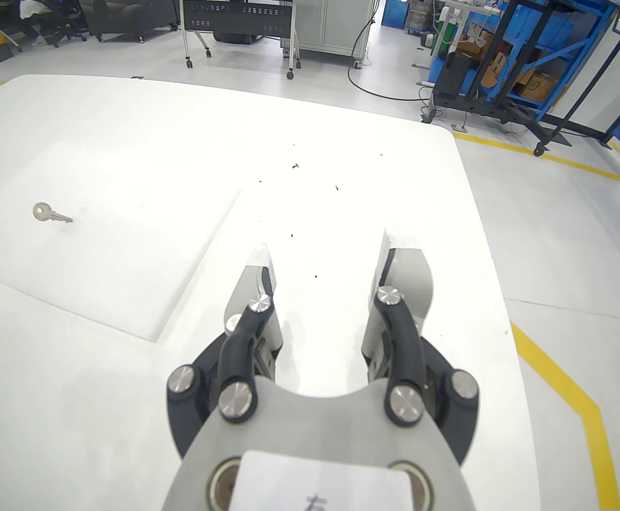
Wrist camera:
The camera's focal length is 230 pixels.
depth check: the thin white sheet at pixel (120,271) vs point (516,166), which is farther
Answer:
point (516,166)
Give the 3D distance separating the thin white sheet at pixel (120,271) and point (502,219). [meters]
Answer:
1.59
How far off is point (502,219) from whoever took this picture in meters?
Answer:
1.24
Estimate the depth separation of point (369,101) relative to point (372,264). [meters]
Answer:
1.89
which one closer to camera, point (199,80) or point (408,68)?
Answer:
point (199,80)
Where along the depth axis is point (163,392), counting from the camera in meters?
Answer:
0.16
Please give distance of point (408,68) from point (372,264). [meters]
Answer:
3.55
